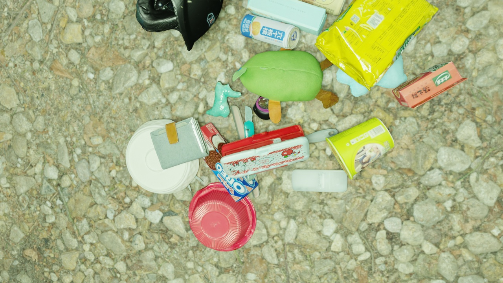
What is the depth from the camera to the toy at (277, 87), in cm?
83.5
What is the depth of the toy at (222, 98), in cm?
90.8
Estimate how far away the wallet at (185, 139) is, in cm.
88.7
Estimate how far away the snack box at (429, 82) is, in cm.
76.0
